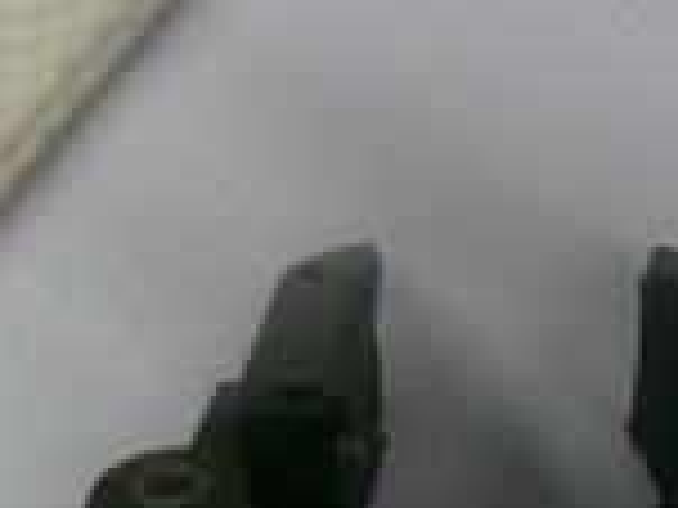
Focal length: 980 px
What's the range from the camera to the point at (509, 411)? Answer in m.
about 0.114 m

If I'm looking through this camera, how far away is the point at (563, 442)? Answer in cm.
about 11.3 cm

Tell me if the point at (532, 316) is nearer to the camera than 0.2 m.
yep

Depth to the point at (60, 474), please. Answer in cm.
about 11.3 cm

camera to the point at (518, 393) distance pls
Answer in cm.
about 11.5 cm

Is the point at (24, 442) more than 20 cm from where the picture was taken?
nope

